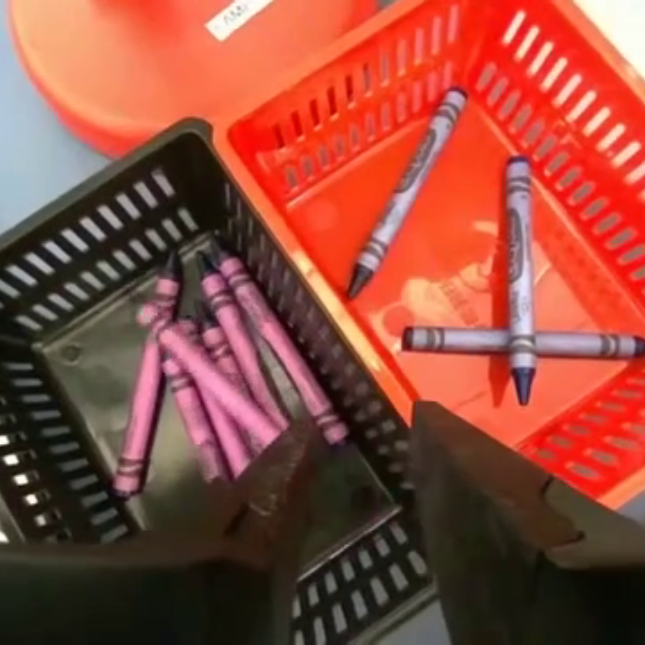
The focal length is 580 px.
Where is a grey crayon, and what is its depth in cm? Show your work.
Location: (443, 119)
Endpoints: (351, 296), (460, 90)
Size in pixels = sqrt((460 - 351)**2 + (296 - 90)**2) = 233 px
Real size ~ 9.1 cm
Depth = focal length * real size / size in pixels = 580 * 9.1 / 233 = 22.7 cm
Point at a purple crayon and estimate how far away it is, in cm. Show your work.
Location: (253, 303)
Endpoints: (215, 242), (341, 441)
Size in pixels = sqrt((341 - 215)**2 + (441 - 242)**2) = 236 px
Real size ~ 8.8 cm
Depth = focal length * real size / size in pixels = 580 * 8.8 / 236 = 21.6 cm
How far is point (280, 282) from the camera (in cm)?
18.8
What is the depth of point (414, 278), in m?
0.220
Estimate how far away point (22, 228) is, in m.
0.177
